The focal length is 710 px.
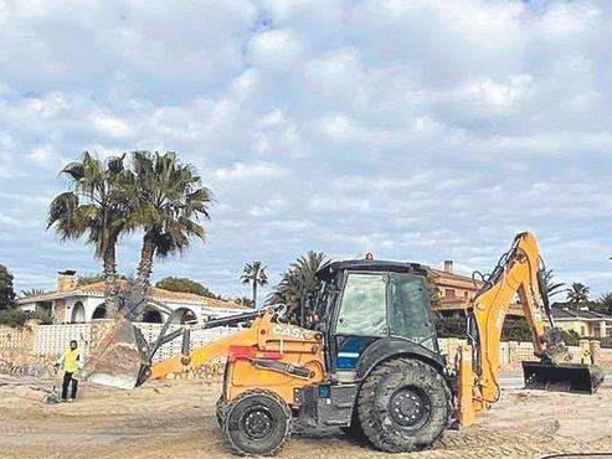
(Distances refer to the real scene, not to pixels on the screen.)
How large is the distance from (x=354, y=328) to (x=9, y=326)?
24.3 metres

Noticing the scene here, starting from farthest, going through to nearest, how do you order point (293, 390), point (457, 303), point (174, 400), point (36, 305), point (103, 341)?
point (36, 305) > point (103, 341) > point (174, 400) > point (457, 303) > point (293, 390)

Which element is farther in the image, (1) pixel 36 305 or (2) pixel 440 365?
(1) pixel 36 305

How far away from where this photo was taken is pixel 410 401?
9272 millimetres

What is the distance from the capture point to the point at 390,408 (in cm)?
915

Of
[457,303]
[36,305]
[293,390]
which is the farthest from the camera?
[36,305]

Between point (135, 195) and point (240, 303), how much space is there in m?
30.6

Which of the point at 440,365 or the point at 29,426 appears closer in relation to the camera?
the point at 440,365

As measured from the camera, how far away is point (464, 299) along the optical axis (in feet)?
35.0

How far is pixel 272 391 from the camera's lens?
9.01m

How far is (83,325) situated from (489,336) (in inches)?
661

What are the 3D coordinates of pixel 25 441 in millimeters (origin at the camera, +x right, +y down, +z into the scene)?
(-4287, 3266, 10688)

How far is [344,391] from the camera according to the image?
30.2 feet

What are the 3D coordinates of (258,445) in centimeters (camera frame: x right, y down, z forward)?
(-59, 276, 878)

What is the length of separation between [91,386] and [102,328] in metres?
4.80

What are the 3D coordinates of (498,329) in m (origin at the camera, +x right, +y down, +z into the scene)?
(2.96, 1.56, 10.72)

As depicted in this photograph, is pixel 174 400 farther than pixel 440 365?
Yes

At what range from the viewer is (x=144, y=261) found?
2488 cm

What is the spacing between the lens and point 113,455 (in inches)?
358

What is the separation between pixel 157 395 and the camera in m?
18.1

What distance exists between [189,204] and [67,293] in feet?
54.8

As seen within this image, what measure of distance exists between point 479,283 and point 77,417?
8.44 metres

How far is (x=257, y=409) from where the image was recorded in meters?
8.85
